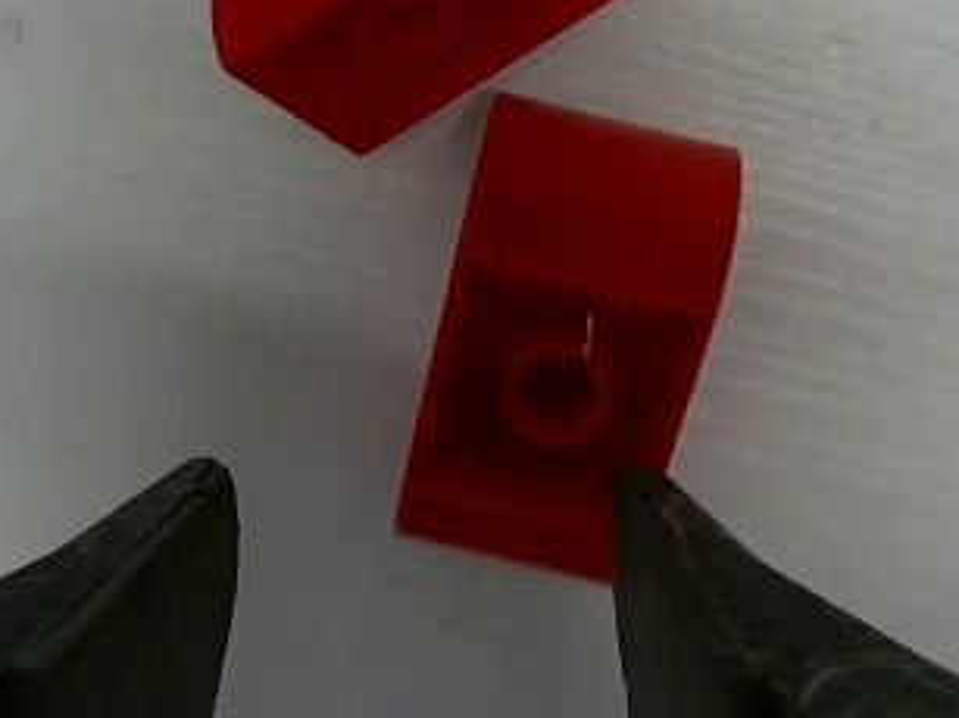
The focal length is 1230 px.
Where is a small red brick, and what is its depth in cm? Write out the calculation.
Pixel: (566, 344)
Opposite edges: (520, 560), (624, 126)
Span in the image = √((624 - 520)² + (560 - 126)²) = 446 px
Physical span ≈ 5.8 cm
Depth = focal length · physical span / span in the image = 1230 · 5.8 / 446 = 16.0 cm
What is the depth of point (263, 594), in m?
0.190
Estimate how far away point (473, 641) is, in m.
0.190
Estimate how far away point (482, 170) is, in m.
0.145
